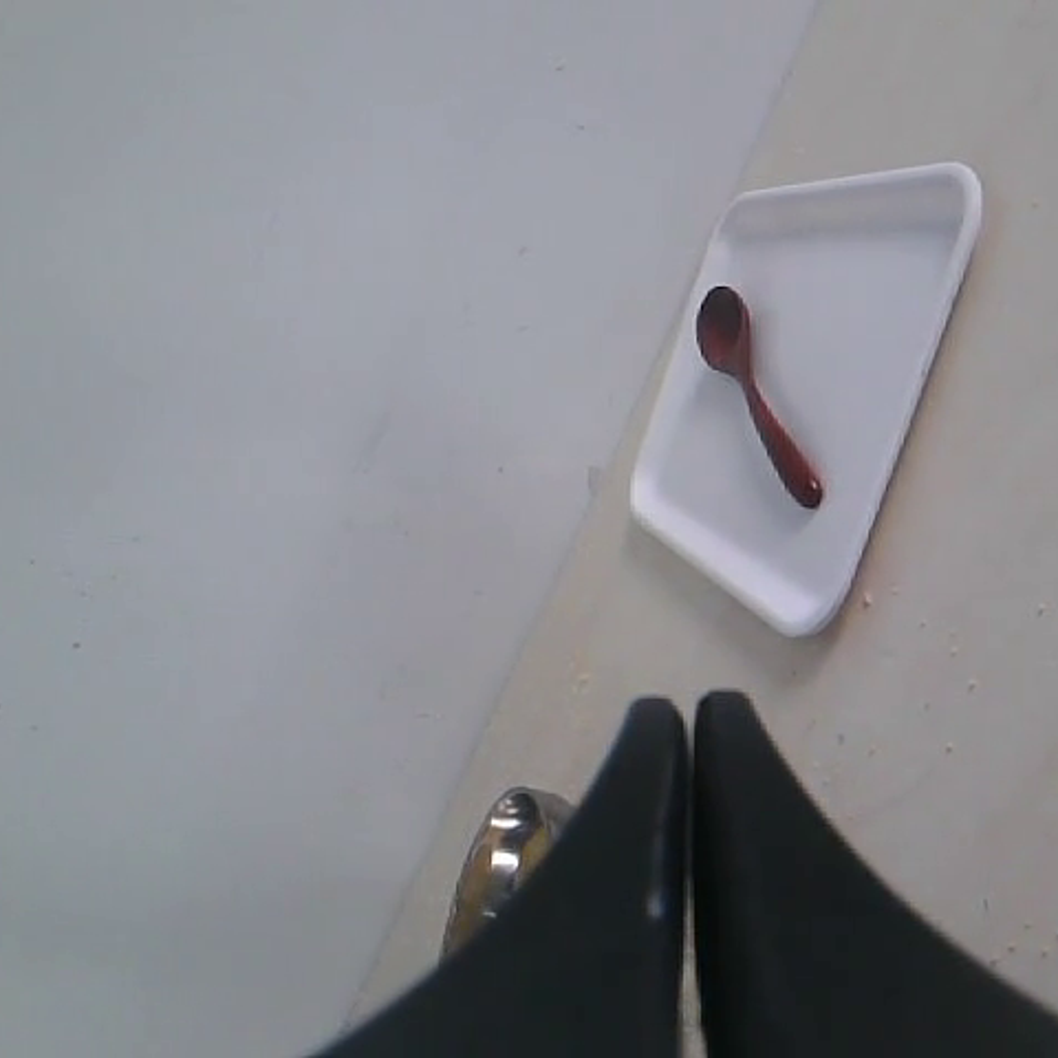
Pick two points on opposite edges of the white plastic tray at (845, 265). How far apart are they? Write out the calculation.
Physical span ≈ 20.0 cm
Edge pixels: (720, 583), (866, 174)
Span in pixels = sqrt((866 - 720)^2 + (583 - 174)^2) = 434 px
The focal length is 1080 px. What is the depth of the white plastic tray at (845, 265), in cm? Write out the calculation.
Depth = focal length * physical span / span in pixels = 1080 * 20.0 / 434 = 49.8 cm
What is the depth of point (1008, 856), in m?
0.312
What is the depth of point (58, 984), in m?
0.816
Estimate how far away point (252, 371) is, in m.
0.640
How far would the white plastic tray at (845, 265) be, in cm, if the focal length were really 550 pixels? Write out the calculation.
Depth = focal length * physical span / span in pixels = 550 * 20.0 / 434 = 25.3 cm
